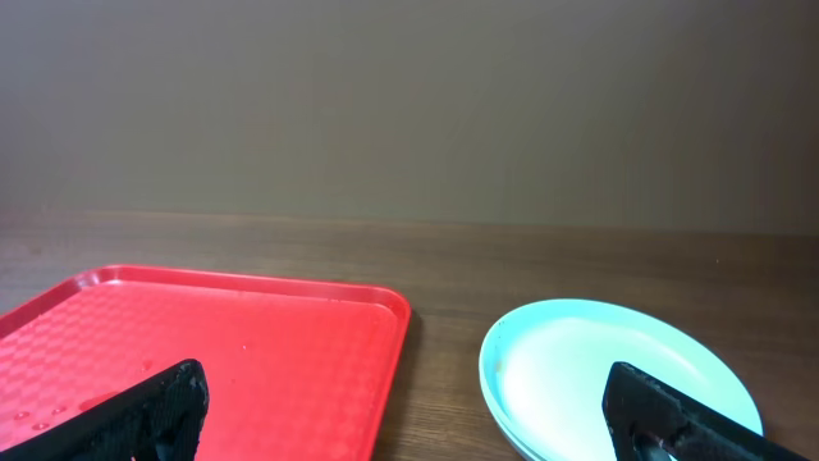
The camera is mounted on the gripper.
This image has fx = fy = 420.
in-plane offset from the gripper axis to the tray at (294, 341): Left 10.7 cm / down 18.9 cm.
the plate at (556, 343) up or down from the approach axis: Down.
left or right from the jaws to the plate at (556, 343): Right.
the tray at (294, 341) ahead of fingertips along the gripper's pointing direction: 24.1 cm.
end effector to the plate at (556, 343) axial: 22.6 cm.
